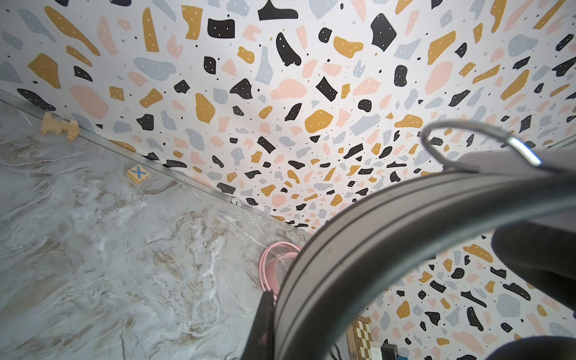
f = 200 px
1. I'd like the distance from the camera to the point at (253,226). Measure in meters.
0.62
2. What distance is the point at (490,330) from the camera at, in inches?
24
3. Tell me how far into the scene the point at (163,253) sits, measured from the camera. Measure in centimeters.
41
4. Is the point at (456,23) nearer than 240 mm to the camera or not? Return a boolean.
false
